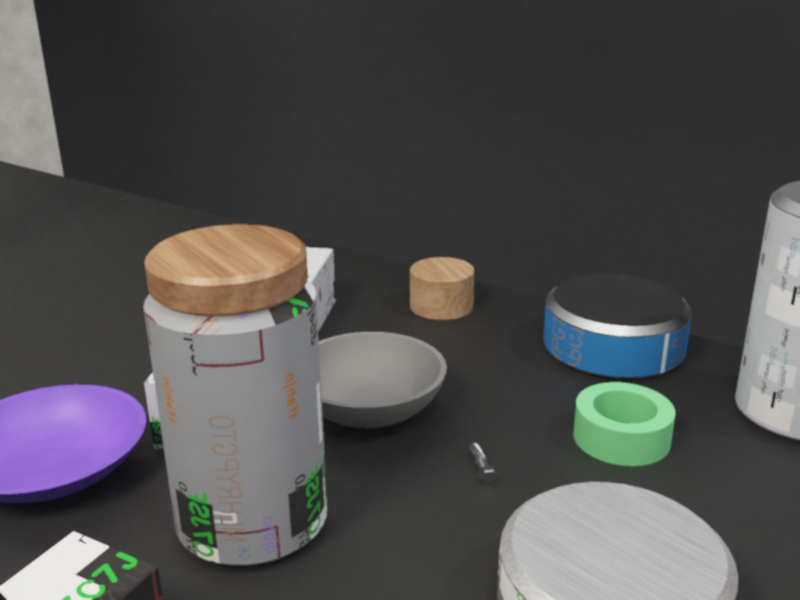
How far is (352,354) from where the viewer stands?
0.49 m

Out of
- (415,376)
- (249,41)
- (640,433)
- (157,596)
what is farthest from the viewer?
(249,41)

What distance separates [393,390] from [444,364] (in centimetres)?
3.7

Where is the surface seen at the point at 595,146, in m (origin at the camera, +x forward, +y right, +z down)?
(0.860, 0.195, -0.153)

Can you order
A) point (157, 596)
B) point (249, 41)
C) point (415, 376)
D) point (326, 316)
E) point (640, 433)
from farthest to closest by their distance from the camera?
point (249, 41) → point (326, 316) → point (415, 376) → point (640, 433) → point (157, 596)

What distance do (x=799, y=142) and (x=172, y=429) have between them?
631 millimetres

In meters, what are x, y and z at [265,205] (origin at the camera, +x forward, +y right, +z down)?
(1.161, -0.182, -0.128)

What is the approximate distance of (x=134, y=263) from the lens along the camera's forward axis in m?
0.67

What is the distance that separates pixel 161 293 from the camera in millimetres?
312

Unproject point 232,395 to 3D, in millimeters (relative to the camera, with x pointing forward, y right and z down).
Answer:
(318, -62, 35)

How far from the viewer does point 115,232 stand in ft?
2.41

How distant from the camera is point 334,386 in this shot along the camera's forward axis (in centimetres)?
48.2

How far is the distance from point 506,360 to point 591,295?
0.07 m

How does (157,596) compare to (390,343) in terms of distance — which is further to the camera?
(390,343)

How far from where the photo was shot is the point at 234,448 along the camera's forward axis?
12.88 inches

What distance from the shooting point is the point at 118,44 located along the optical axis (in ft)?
4.01

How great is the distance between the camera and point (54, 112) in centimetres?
136.5

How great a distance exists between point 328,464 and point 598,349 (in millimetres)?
170

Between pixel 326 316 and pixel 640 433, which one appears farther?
pixel 326 316

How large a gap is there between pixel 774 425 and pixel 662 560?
163 millimetres

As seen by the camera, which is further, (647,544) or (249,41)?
(249,41)

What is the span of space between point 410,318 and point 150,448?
202 mm

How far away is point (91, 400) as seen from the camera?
451 mm
